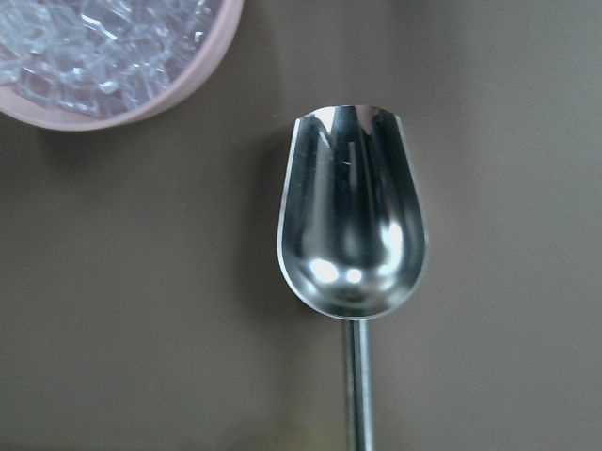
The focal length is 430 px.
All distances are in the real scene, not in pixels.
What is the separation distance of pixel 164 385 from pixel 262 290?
11.8 centimetres

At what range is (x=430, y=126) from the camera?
1.028 ft

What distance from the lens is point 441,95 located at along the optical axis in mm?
310

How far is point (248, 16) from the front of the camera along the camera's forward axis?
320 millimetres

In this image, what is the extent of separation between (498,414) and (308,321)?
0.526ft

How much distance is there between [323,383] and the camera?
343 mm

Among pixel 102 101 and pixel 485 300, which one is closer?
pixel 102 101

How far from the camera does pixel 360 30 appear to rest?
0.311 meters

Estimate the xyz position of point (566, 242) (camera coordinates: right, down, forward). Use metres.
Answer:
(0.189, 0.013, 0.311)

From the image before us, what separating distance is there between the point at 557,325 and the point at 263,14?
0.313m

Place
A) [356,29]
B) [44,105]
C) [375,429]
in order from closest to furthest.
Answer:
[44,105] → [356,29] → [375,429]

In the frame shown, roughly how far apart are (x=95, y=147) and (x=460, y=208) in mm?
284

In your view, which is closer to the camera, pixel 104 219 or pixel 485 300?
pixel 485 300

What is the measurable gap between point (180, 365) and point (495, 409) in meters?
0.249

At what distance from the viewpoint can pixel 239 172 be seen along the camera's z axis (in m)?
0.333

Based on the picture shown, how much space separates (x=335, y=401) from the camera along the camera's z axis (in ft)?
1.128

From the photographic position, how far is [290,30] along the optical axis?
317 mm

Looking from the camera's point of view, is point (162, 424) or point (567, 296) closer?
point (567, 296)

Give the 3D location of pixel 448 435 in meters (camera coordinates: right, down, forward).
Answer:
(0.113, 0.164, 0.337)

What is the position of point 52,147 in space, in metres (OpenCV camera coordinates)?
(-0.200, -0.062, 0.347)

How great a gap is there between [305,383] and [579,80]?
0.978 feet

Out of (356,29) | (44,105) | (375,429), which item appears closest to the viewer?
(44,105)

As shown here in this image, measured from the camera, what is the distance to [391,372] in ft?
1.104
